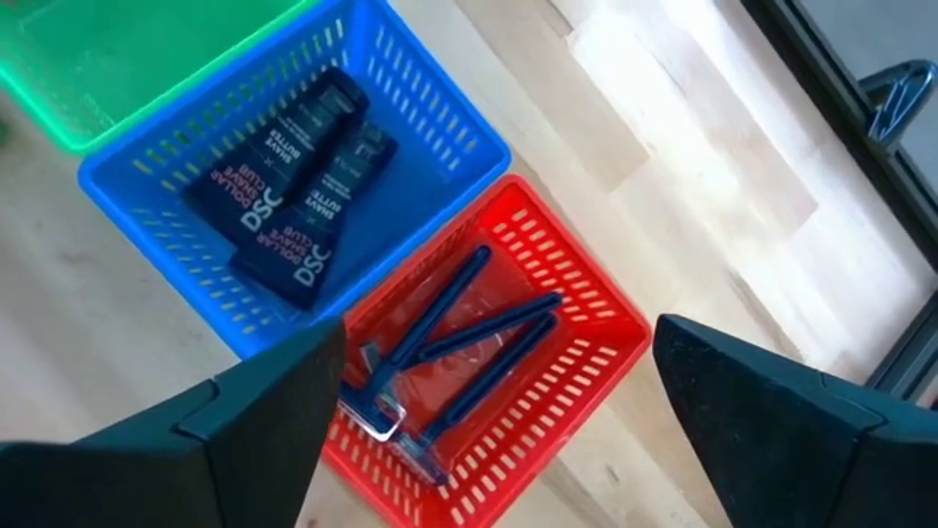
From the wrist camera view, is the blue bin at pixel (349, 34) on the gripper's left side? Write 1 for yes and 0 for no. 1
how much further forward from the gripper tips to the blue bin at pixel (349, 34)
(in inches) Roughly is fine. 7 in.
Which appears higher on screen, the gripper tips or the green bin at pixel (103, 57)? The green bin at pixel (103, 57).
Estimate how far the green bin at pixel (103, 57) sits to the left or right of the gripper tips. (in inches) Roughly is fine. 8 in to the left.
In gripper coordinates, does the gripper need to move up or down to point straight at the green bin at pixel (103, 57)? Up.
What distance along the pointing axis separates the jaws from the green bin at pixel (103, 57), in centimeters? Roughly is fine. 17 cm.
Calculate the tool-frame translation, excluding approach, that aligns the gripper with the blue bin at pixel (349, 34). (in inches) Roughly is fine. 3 in to the left and 3 in up.
